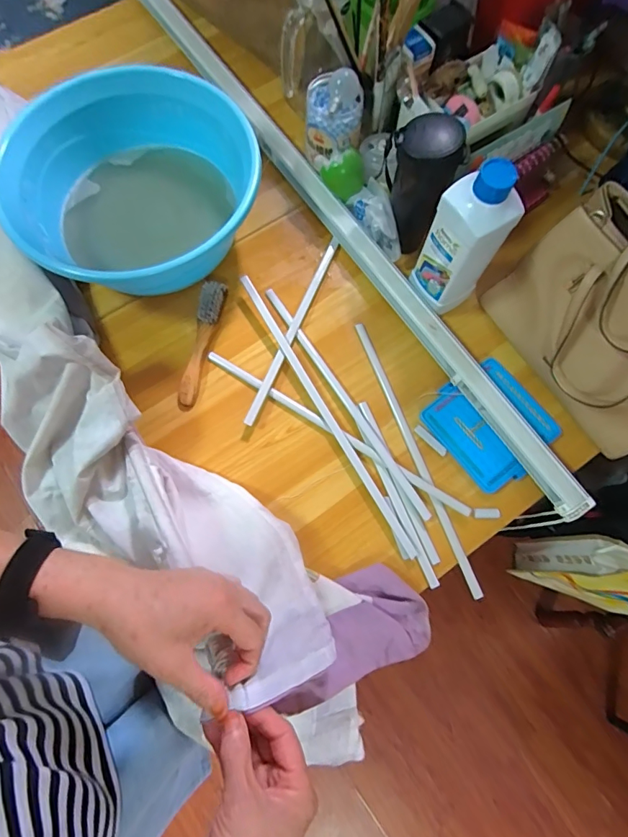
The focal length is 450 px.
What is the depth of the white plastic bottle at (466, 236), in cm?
60.1
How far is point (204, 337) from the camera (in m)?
0.662
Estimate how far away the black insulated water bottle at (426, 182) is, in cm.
65.2
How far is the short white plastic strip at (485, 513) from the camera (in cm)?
63.1
